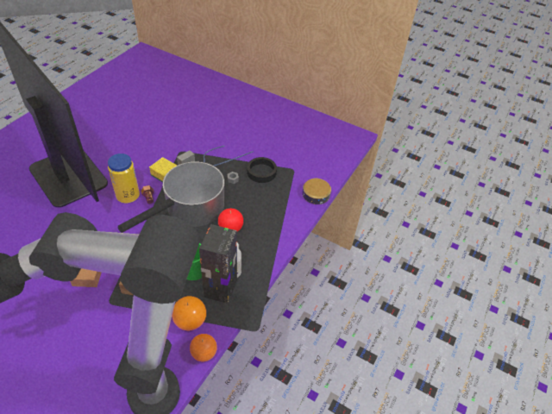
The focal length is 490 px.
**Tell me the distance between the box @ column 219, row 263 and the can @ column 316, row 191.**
Between the box @ column 219, row 263 and the can @ column 316, row 191, the distance is 0.47 m.

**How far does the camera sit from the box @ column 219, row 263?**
The box @ column 219, row 263 lies at roughly 1.11 m from the camera.

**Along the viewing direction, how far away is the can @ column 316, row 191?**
The can @ column 316, row 191 lies at roughly 1.47 m from the camera.

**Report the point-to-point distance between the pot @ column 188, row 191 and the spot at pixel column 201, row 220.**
Straight-line distance, the pot @ column 188, row 191 to the spot at pixel column 201, row 220: 0.14 m.

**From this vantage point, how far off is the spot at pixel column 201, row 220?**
The distance from the camera to the spot at pixel column 201, row 220 comes out to 1.38 m.

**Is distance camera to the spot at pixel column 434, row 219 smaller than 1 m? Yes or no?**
no

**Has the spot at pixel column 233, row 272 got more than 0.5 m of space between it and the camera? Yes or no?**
yes

